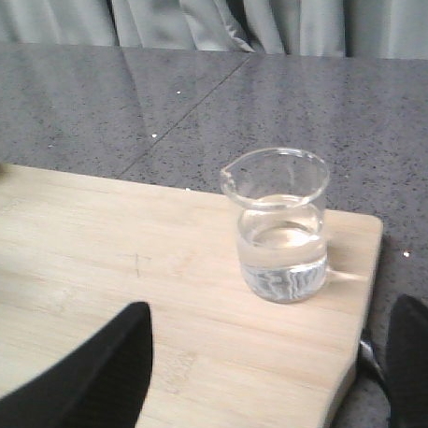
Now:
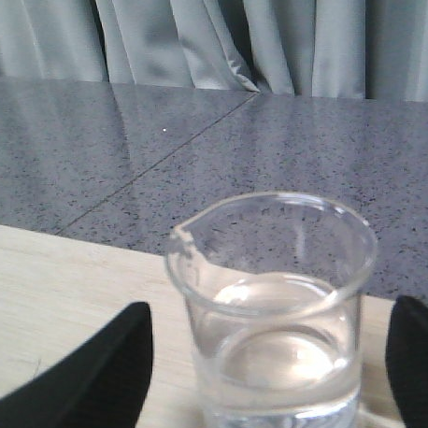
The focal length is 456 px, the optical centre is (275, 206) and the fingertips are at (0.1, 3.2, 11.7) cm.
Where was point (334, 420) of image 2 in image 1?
[313, 272]
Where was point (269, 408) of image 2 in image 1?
[277, 266]
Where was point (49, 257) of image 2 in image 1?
[122, 194]
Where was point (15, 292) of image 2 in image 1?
[106, 217]
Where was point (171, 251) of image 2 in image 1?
[221, 183]
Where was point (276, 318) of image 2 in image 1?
[280, 211]
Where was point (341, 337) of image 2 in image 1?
[313, 227]
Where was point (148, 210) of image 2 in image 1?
[178, 160]
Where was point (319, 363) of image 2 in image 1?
[302, 239]
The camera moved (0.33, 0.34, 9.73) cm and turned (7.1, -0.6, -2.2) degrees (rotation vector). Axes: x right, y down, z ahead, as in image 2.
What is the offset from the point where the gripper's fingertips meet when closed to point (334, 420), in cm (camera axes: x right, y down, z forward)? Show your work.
Match in image 1: (313, 272)
Lens distortion: small
Without the rotation = (313, 272) rotated by (-7.1, 0.6, 2.2) degrees = (315, 333)
Parallax in y = 333 - 420 = -87 px
Pixels from centre = 333 - 206 = 127 px
Depth = (focal length * move down - pixels from centre * move ahead) / parallax = (456 * 0.34 - 127 * 9.73) / (-87) = (155.04 - 1235.71) / (-87) = -1080.67 / (-87) = 12.4 cm
Right of the camera = (x - centre x) * depth / focal length = (334 - 275) * 12.4 / 456 = 1.6 cm
Down from the camera = (y - centre y) * depth / focal length = (420 - 206) * 12.4 / 456 = 5.8 cm
From the fingertips = (right, down, depth) - fingertips = (1.6, 5.8, 12.4) - (0.1, 3.2, 11.7) = (1.5, 2.6, 0.7) cm
Would the fingertips close on that exact spot? no
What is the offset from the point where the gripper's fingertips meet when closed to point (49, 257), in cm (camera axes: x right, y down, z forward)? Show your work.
Match in image 1: (122, 194)
Lens distortion: small
Without the rotation = (122, 194) rotated by (-7.1, 0.6, 2.2) degrees = (126, 245)
Parallax in x = 126 - 49 = 77 px
Pixels from centre = 126 - 275 = -149 px
Depth = (focal length * move right - pixels from centre * move ahead) / parallax = (456 * 0.33 - (-149) * 9.73) / 77 = (150.48 - (-1449.77)) / 77 = 1600.25 / 77 = 20.8 cm
Right of the camera = (x - centre x) * depth / focal length = (49 - 275) * 20.8 / 456 = -10.3 cm
Down from the camera = (y - centre y) * depth / focal length = (257 - 206) * 20.8 / 456 = 2.3 cm
From the fingertips = (right, down, depth) - fingertips = (-10.3, 2.3, 20.8) - (0.1, 3.2, 11.7) = (-10.4, -0.9, 9.1) cm
Would the fingertips close on that exact spot? no
